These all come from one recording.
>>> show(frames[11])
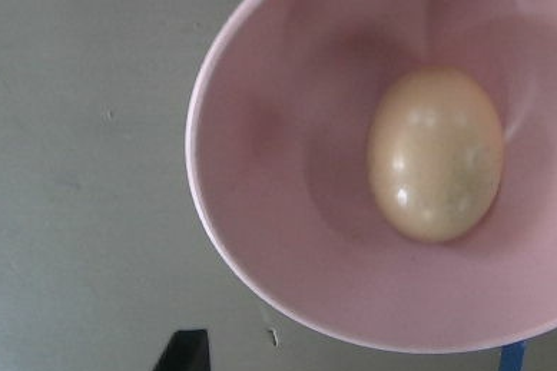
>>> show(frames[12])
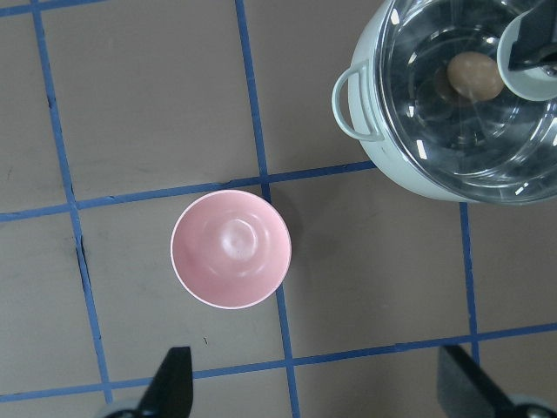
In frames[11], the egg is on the right.
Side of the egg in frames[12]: right.
